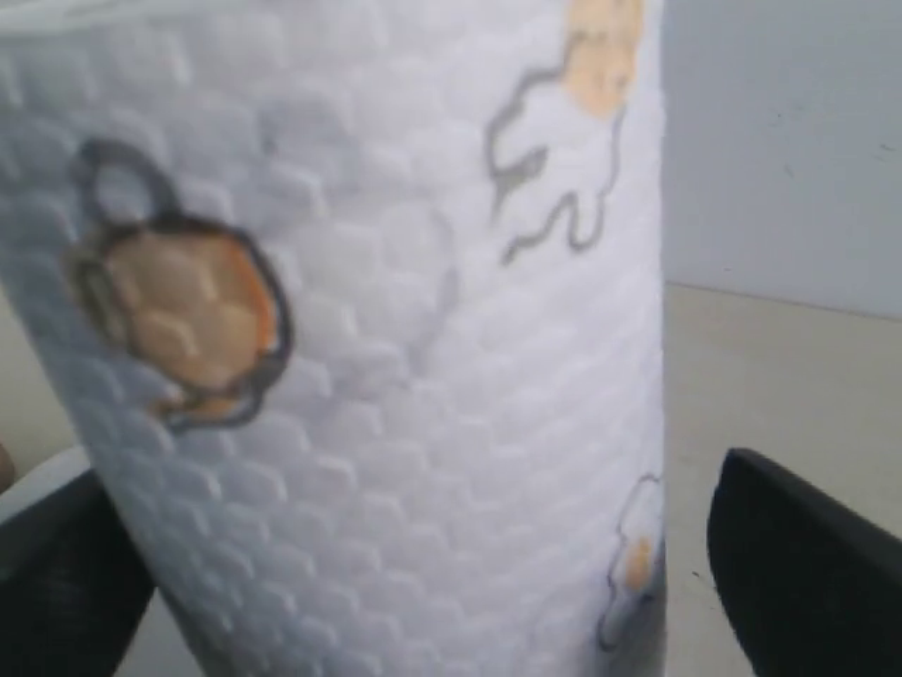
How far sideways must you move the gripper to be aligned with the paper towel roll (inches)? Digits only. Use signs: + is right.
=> -0.4
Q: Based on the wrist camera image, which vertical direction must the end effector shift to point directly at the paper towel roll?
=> up
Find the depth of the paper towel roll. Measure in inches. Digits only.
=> 2.1
